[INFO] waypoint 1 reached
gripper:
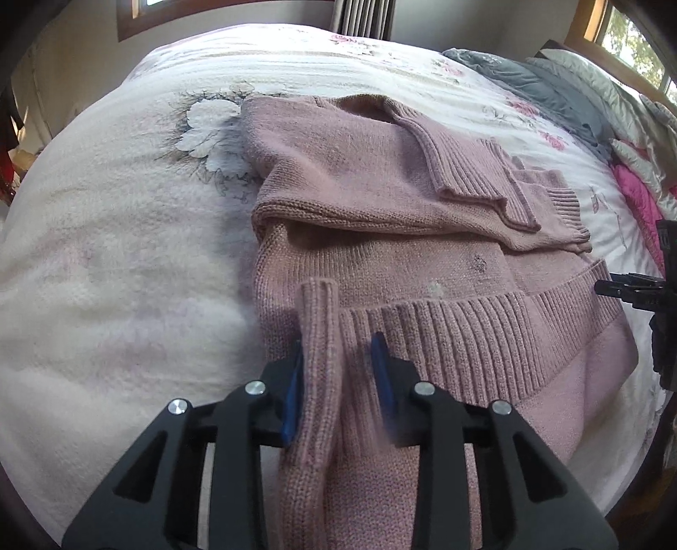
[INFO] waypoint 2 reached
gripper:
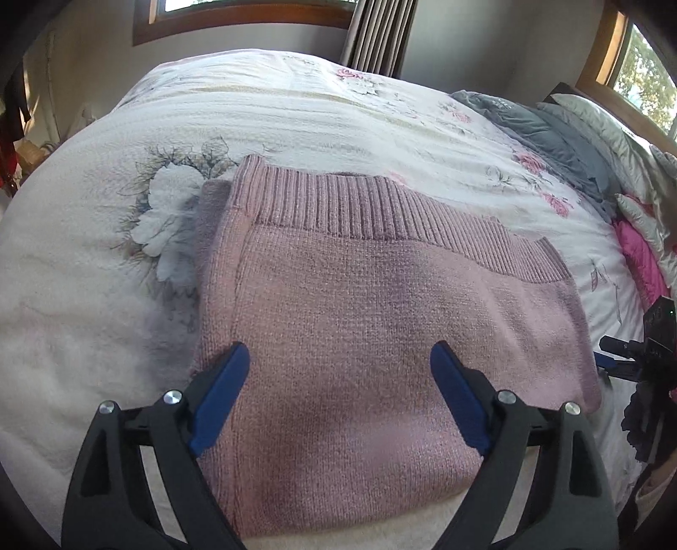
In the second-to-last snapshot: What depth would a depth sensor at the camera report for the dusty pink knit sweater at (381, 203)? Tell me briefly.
The depth is 158 mm.

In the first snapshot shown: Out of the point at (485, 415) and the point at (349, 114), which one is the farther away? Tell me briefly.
The point at (349, 114) is farther.

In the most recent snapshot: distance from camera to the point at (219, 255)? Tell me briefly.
The depth is 139 mm.

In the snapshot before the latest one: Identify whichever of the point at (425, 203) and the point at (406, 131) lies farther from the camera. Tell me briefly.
That would be the point at (406, 131).

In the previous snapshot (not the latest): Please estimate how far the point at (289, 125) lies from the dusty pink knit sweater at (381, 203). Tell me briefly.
102 mm

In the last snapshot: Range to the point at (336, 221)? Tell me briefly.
It's 186 mm away.

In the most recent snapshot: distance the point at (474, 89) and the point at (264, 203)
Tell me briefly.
Close to 2062 mm.

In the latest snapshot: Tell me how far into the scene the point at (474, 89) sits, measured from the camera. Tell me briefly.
Its depth is about 1342 mm.

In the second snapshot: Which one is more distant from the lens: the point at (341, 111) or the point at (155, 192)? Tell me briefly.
The point at (341, 111) sits farther back.

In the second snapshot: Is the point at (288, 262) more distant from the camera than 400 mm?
no

